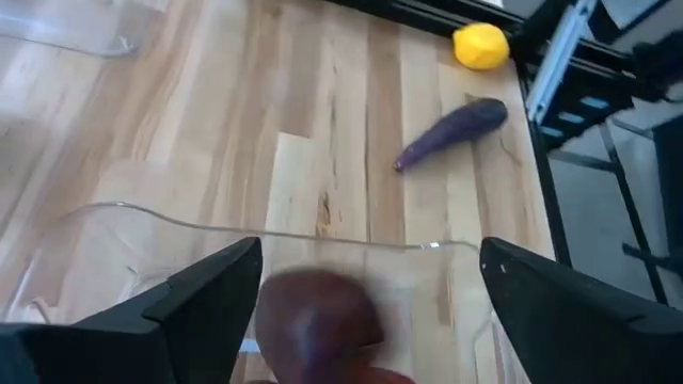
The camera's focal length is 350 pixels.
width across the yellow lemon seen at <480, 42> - 68 millimeters.
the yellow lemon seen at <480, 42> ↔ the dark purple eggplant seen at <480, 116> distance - 117 millimeters.
